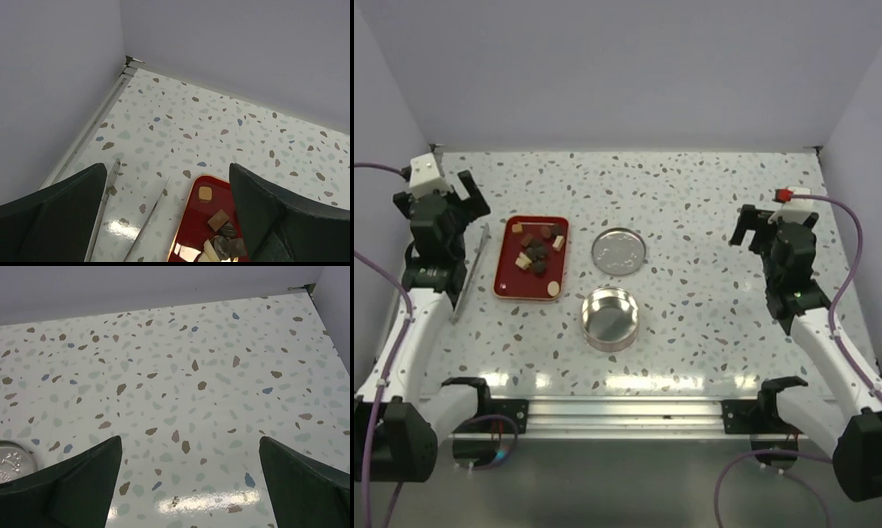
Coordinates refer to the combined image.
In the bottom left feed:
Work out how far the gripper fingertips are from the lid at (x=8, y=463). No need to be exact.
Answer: 351 mm
